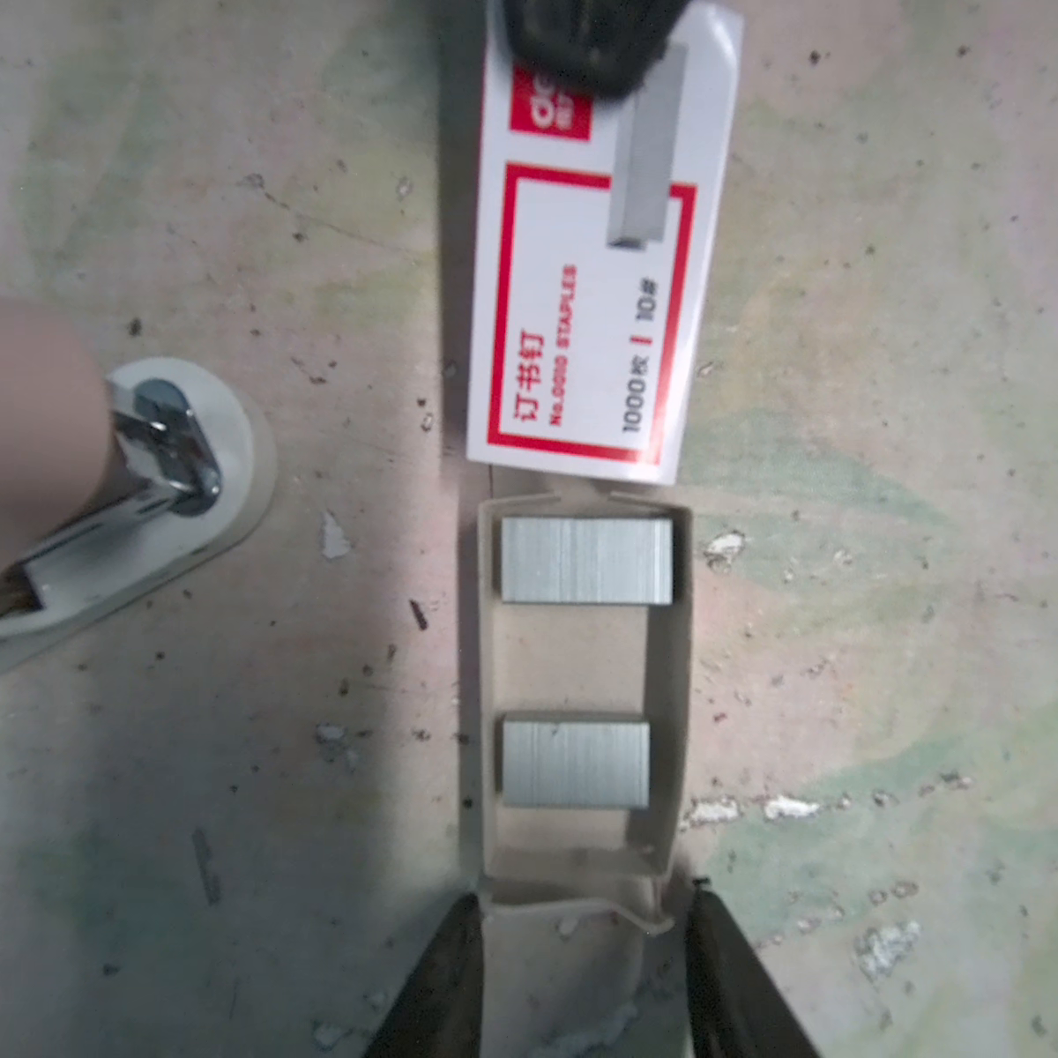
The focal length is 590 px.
The distance from the beige tray at (577, 659) to the stapler at (62, 588) is 8 centimetres.
Measured end to end, the staples are approximately 3 centimetres.
The scene depth at the red-and-white sleeve is 8 centimetres.
The real-world distance between the staples at (586, 562) and the red-and-white sleeve at (586, 350) is approximately 3 centimetres.
